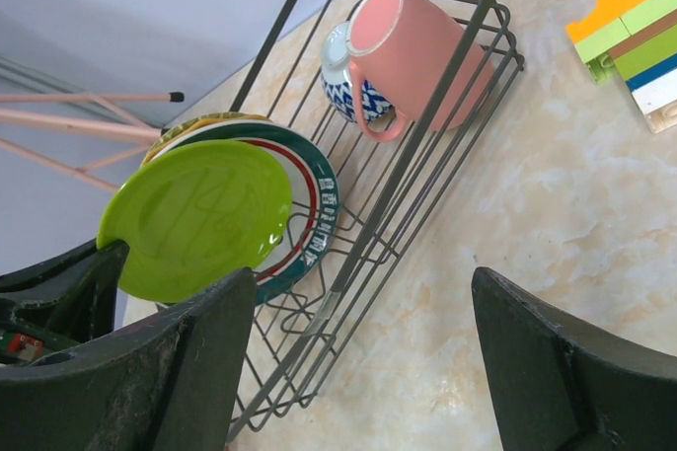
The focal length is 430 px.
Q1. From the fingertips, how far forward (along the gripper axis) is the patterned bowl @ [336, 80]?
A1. 29.5 cm

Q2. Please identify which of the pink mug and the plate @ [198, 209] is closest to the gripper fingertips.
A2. the pink mug

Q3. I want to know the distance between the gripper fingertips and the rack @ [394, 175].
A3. 14.9 cm

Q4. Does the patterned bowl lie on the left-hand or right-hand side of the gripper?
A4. left

